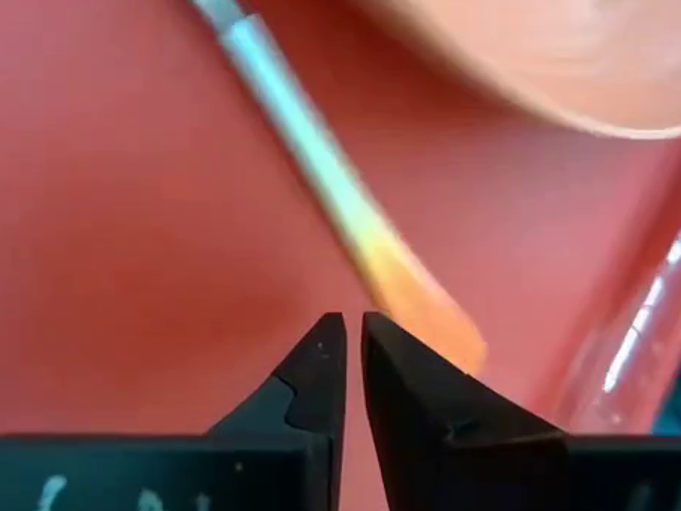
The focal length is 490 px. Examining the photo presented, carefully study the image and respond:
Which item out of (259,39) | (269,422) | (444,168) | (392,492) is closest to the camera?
(269,422)

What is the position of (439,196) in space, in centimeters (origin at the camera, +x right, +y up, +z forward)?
(3.1, 1.8, 15.2)

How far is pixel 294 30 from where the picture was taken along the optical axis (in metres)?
0.123

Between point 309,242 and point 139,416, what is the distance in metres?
0.062

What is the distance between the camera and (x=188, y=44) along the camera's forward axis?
11.1 centimetres

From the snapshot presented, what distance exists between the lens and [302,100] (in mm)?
125

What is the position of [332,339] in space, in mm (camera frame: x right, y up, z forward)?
(-2, -16, 90)

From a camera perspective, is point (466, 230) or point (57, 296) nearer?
point (57, 296)

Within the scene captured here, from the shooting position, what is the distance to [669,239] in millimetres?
197

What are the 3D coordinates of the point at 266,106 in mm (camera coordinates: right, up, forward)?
(-19, 37, 121)

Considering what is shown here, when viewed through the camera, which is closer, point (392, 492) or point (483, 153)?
point (392, 492)

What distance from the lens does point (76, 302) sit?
10.6 centimetres

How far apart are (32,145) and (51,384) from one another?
5.3 centimetres

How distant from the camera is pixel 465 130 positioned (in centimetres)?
15.4

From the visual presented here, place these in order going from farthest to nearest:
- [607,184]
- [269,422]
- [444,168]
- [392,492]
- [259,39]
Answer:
[607,184]
[444,168]
[259,39]
[392,492]
[269,422]

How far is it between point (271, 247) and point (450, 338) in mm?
67

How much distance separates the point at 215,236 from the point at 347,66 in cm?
5.9

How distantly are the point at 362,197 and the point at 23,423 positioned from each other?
0.328ft

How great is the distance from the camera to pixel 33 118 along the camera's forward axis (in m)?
0.098

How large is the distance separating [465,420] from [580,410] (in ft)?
0.474

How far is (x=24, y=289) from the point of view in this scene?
0.101 m

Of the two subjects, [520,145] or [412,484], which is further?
[520,145]

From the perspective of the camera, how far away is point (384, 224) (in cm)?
14.3
